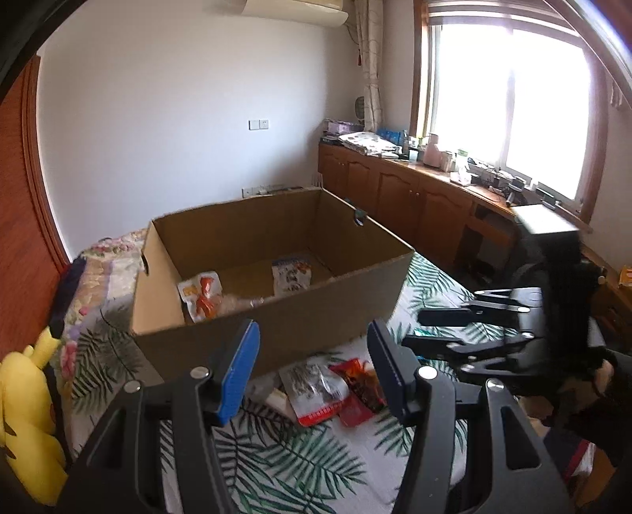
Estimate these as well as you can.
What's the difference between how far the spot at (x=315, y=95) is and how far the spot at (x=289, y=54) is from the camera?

0.34 m

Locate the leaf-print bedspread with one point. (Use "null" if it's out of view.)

(x=300, y=466)

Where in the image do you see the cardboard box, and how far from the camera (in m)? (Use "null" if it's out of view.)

(x=316, y=324), 0.25 m

